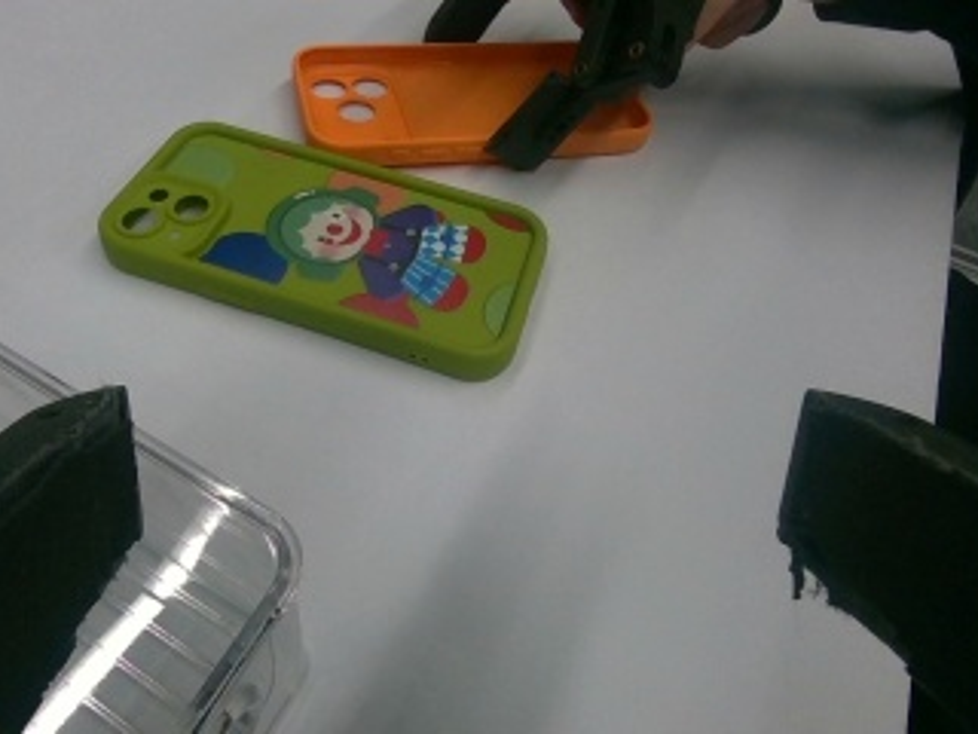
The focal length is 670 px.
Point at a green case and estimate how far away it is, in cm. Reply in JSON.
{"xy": [331, 243], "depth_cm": 23.3}
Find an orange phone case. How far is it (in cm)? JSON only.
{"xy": [408, 102], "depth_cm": 29.9}
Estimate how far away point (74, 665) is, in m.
0.159
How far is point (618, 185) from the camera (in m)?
0.280
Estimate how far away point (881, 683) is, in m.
0.171
